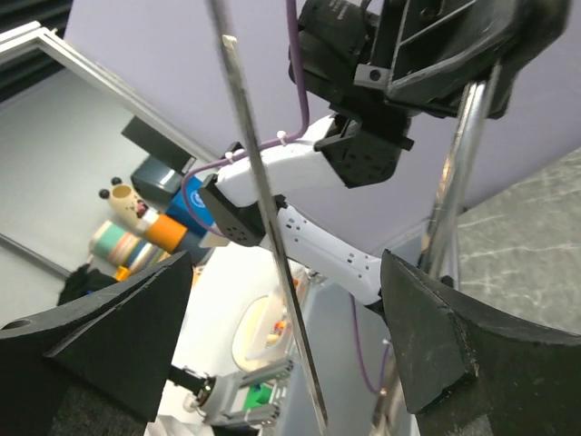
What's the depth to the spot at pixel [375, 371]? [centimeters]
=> around 67.4 cm
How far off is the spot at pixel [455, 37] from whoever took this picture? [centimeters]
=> around 14.2 cm
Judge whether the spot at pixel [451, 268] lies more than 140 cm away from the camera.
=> no
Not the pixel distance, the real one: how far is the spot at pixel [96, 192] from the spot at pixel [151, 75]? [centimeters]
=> around 224.4 cm
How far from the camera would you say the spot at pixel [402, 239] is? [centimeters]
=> around 86.9 cm
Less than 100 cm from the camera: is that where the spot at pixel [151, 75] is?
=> yes
